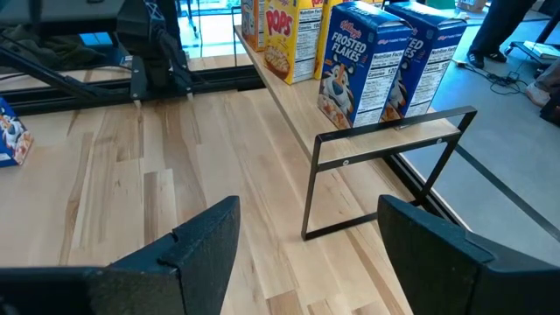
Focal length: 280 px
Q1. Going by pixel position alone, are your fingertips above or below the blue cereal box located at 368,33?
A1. below

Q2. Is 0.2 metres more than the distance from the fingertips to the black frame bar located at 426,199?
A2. no

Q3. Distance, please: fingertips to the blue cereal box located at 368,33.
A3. around 20.4 centimetres

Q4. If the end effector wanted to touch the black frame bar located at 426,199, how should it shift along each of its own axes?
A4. 20.7 centimetres right, then 16.0 centimetres down, then 29.5 centimetres forward

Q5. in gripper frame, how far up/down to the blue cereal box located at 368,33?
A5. 7.1 centimetres up

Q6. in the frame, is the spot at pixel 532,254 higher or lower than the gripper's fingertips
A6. lower

